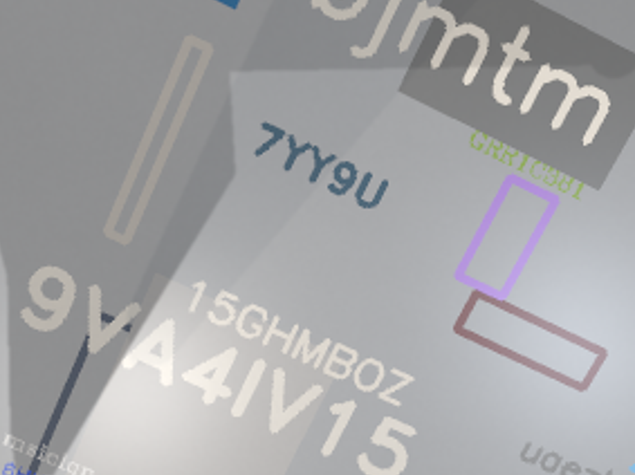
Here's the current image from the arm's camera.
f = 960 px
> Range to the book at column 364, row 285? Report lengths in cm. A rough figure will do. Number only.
12
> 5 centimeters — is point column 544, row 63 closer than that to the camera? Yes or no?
no
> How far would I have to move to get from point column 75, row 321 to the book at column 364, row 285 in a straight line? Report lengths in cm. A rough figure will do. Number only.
4
